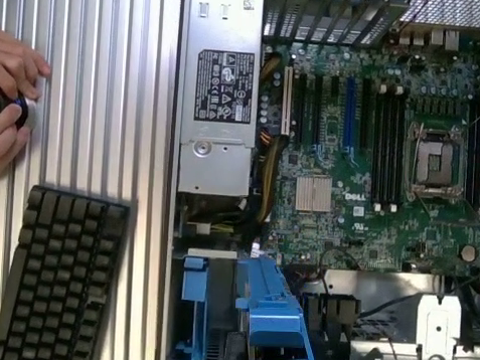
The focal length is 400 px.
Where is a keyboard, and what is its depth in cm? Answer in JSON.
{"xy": [65, 261], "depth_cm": 47.0}
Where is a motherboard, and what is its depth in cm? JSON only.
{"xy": [389, 177], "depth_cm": 50.3}
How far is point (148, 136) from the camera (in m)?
0.513
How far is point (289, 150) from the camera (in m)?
0.501
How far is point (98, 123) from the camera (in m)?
0.512
